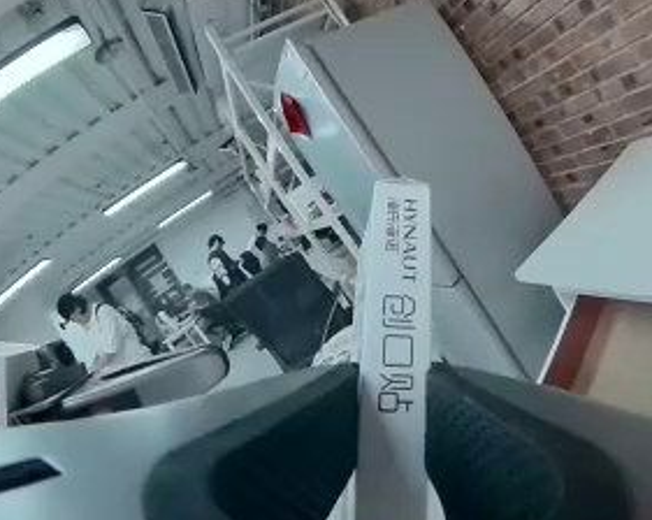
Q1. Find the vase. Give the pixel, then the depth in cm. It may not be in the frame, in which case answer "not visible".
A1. not visible

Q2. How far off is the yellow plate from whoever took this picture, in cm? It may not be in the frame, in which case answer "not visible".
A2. not visible

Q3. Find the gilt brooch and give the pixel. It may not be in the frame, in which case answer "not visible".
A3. not visible

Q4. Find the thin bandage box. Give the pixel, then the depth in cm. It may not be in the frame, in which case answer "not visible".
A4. (390, 360), 10.8 cm

